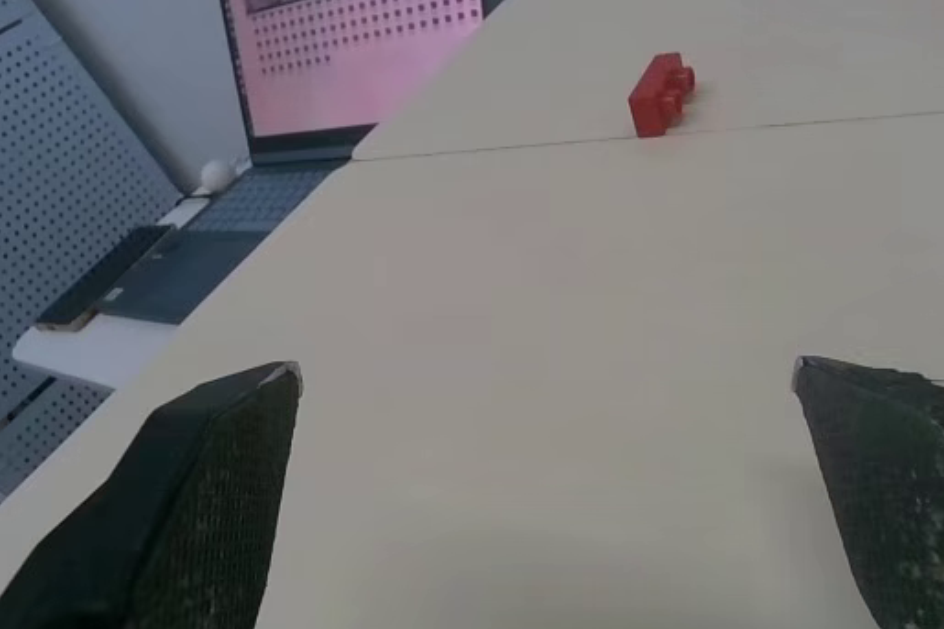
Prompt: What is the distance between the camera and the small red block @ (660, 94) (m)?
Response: 0.289 metres

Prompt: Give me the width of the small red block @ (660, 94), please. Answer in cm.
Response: 2.2 centimetres

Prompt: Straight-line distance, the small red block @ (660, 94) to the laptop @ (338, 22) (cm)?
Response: 64.6 centimetres

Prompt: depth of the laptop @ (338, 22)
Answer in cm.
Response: 83.1 centimetres

